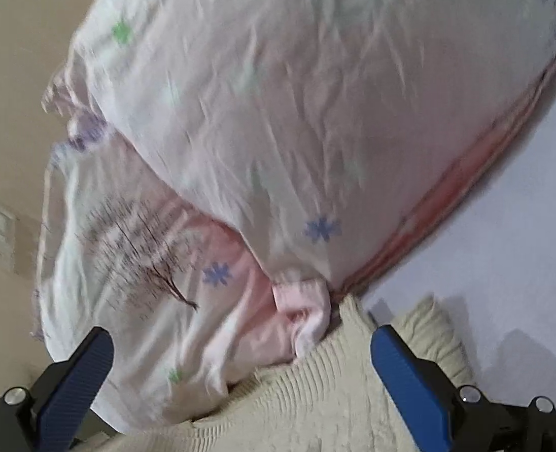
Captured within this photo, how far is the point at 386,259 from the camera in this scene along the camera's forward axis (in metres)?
0.228

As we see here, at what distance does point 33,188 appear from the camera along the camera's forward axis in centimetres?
39.0

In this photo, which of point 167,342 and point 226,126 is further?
point 167,342

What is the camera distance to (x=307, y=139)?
177 millimetres

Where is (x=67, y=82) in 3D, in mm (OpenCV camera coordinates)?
(-230, -169, 266)

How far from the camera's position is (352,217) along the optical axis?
0.206 m

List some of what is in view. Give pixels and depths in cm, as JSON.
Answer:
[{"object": "pale pink printed cotton garment", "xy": [295, 90], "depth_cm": 15.8}]

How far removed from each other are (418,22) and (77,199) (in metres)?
0.323

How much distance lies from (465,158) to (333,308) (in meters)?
0.161

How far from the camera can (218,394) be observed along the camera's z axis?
31.0cm

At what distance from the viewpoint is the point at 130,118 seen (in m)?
0.212

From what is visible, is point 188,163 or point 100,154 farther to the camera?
point 100,154

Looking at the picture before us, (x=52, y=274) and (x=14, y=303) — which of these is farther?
(x=14, y=303)

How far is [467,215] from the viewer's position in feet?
0.591

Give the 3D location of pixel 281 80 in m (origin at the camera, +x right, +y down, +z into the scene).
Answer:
(0.004, -0.078, 0.154)

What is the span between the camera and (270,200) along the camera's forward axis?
0.205 meters

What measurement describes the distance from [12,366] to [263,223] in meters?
1.069

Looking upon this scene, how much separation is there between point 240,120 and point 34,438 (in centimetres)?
17.5
